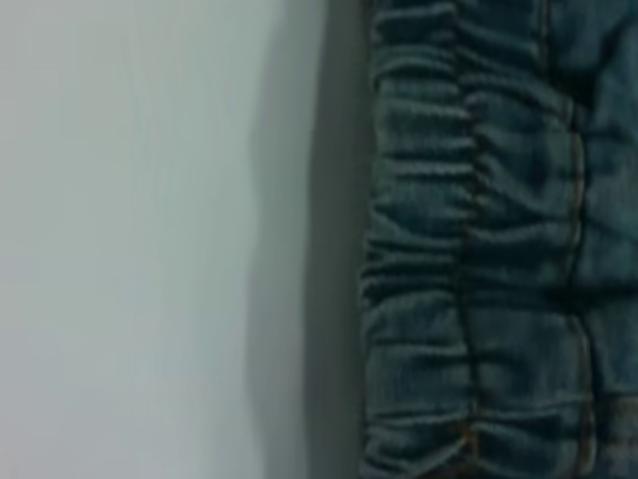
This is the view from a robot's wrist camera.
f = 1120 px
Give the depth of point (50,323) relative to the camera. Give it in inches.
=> 7.3 inches.
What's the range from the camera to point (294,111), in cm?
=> 21.9 centimeters.
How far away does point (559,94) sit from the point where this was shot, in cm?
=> 24.2 centimeters.
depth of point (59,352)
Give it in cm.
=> 18.6 centimeters.
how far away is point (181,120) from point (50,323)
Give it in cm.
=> 4.5 centimeters.
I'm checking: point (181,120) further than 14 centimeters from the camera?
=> Yep.
